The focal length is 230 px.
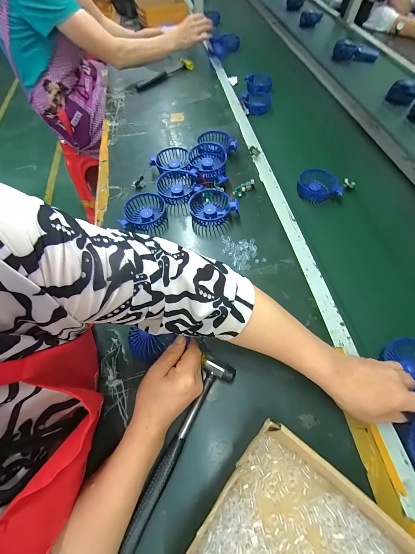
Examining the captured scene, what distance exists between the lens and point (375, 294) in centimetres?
74.2

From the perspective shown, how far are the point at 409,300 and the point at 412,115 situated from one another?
579 millimetres

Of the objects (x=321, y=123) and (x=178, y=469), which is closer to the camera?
(x=178, y=469)

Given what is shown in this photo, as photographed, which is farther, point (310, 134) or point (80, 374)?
point (310, 134)

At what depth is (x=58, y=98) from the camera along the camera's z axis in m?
0.82

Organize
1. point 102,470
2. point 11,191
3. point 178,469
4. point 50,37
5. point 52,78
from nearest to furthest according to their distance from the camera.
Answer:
point 11,191
point 102,470
point 178,469
point 50,37
point 52,78

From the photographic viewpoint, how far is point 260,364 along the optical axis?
1.195ft

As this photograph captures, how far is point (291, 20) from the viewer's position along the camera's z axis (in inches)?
44.97

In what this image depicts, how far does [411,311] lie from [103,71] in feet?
4.55

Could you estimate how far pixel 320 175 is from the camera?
0.56 meters

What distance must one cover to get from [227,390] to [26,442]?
24.4 cm

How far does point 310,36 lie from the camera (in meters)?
1.16

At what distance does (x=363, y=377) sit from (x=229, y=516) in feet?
0.76

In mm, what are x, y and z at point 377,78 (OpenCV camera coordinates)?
(704, -822, 957)

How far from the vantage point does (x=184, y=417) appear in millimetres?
323

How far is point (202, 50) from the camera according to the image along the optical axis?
0.83m

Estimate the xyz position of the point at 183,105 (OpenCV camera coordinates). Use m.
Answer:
(-0.077, -0.561, 0.755)

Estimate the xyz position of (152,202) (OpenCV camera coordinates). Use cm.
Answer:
(-12.2, -16.6, 51.3)

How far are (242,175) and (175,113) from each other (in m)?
0.33

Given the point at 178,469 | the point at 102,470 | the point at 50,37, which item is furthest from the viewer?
the point at 50,37

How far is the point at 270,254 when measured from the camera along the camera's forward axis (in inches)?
17.84

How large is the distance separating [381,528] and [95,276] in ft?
1.32

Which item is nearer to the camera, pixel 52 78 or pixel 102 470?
pixel 102 470
